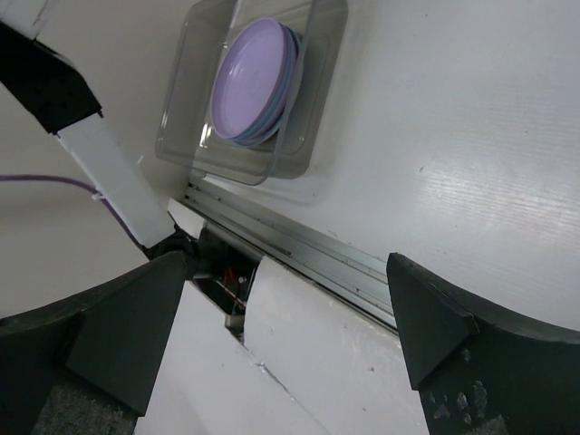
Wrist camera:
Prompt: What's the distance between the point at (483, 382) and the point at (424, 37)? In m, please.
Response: 0.412

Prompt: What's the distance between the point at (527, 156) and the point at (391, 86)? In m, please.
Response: 0.178

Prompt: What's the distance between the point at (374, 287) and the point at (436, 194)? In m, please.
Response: 0.127

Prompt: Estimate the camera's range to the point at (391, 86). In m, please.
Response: 0.420

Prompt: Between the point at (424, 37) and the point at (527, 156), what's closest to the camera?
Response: point at (527, 156)

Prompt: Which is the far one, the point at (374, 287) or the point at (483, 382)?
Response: point at (374, 287)

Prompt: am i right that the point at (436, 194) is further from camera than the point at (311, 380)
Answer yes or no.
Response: no

